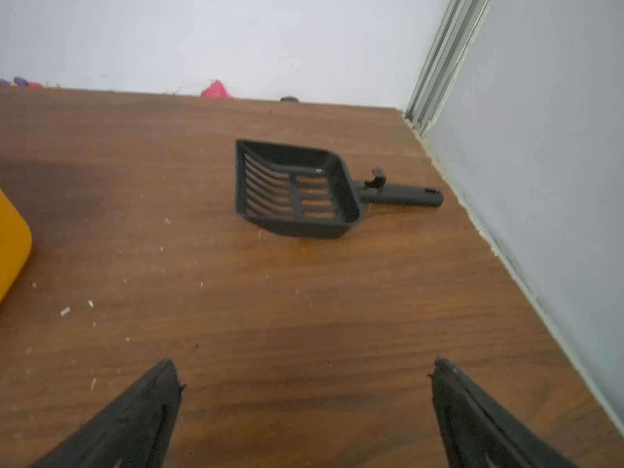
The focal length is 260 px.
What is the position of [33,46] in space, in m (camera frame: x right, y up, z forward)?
(-0.364, 0.229, 0.323)

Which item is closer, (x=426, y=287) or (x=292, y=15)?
(x=426, y=287)

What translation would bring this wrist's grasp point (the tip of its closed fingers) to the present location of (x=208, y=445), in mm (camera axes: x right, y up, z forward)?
(-53, -60, 48)

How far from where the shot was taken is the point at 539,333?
0.735 feet

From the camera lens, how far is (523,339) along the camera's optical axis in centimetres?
21.8

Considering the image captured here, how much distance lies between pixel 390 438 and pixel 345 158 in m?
0.264

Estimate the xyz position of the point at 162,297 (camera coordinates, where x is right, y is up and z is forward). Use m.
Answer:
(-0.109, -0.043, 0.187)

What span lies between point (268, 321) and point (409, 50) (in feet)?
1.447

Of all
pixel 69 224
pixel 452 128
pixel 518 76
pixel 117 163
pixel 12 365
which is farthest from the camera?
pixel 452 128

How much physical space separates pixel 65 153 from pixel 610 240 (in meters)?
0.530

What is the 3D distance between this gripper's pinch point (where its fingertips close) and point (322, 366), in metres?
0.090

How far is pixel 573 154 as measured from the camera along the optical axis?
276 millimetres

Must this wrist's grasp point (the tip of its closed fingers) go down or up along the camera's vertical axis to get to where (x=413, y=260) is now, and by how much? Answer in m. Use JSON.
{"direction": "up", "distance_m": 0.026}

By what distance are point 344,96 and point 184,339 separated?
1.369 ft

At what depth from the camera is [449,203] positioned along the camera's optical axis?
12.09 inches

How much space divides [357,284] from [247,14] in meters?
0.363

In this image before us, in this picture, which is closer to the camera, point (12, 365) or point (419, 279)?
point (12, 365)

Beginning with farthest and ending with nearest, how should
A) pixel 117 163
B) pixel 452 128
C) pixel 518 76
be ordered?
pixel 452 128
pixel 518 76
pixel 117 163

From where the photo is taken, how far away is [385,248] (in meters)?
0.252

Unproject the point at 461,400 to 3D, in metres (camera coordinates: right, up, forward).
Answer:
(0.045, -0.046, 0.081)

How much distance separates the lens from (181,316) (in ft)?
0.597

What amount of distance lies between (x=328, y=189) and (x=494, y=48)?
307mm

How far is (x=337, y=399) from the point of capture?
16.9 cm

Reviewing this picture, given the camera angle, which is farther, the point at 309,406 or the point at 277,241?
the point at 277,241

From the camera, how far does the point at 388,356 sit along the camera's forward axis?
0.625 feet

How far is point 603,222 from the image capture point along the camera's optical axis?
0.252m

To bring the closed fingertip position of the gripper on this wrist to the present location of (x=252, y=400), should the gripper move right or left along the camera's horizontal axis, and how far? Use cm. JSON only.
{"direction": "left", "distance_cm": 3.3}
